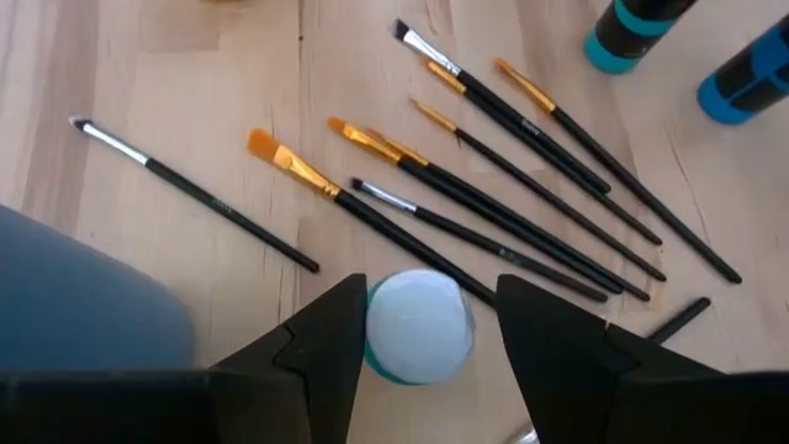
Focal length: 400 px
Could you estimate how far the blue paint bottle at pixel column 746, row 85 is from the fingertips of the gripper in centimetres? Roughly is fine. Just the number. 22
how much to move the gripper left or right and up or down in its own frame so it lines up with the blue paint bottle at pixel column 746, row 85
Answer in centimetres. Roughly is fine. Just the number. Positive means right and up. (17, 5)
